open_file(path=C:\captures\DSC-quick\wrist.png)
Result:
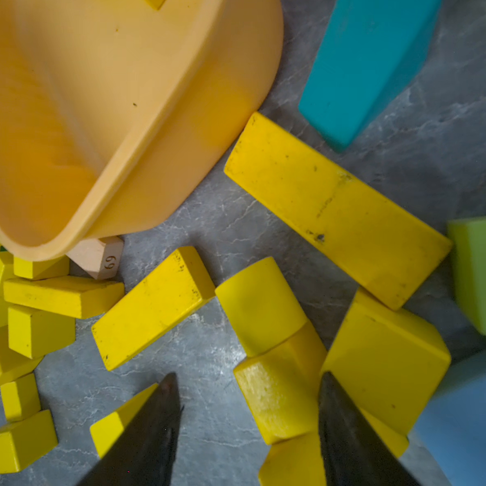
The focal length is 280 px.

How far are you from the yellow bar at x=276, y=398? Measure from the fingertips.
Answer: 0.7 inches
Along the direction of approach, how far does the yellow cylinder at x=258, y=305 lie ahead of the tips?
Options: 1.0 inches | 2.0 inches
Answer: 1.0 inches
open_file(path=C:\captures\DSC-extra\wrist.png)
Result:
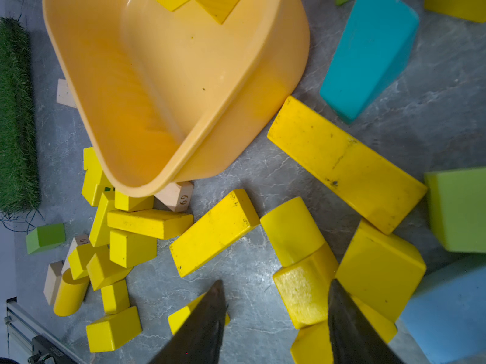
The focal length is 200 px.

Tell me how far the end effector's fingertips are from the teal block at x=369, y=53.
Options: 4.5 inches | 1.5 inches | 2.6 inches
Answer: 4.5 inches
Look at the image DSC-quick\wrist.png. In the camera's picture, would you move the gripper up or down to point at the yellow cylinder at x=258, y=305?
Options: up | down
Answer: up
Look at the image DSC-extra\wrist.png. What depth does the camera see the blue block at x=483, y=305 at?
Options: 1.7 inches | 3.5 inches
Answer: 3.5 inches
